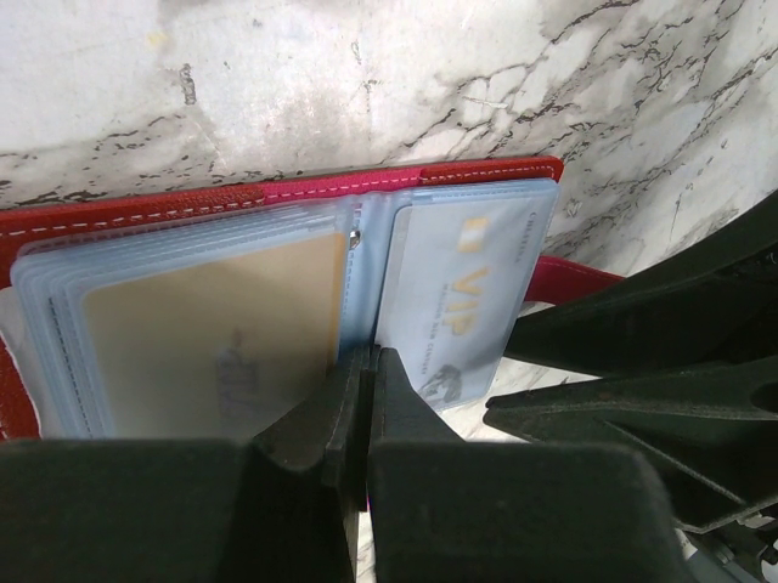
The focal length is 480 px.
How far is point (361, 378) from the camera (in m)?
0.11
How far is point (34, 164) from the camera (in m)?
0.08
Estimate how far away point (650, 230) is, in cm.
24.4
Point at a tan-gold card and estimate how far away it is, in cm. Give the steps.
Pixel: (209, 349)
Endpoints: (101, 379), (337, 323)
Span in the image = sqrt((337 - 101)^2 + (379 - 323)^2) = 243 px
Physical span: about 5.3 cm
Depth = focal length * physical span / span in the image = 480 * 5.3 / 243 = 10.5 cm
